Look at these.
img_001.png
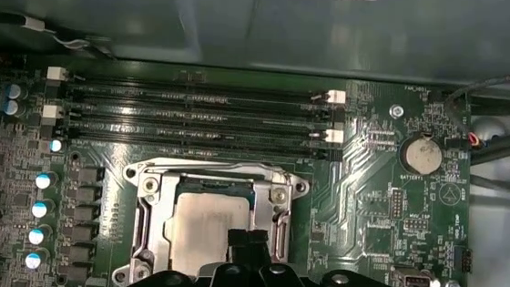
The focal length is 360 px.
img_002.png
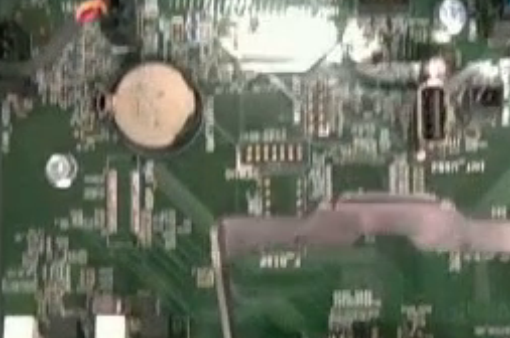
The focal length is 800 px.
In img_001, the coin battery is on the right.
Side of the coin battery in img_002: left.
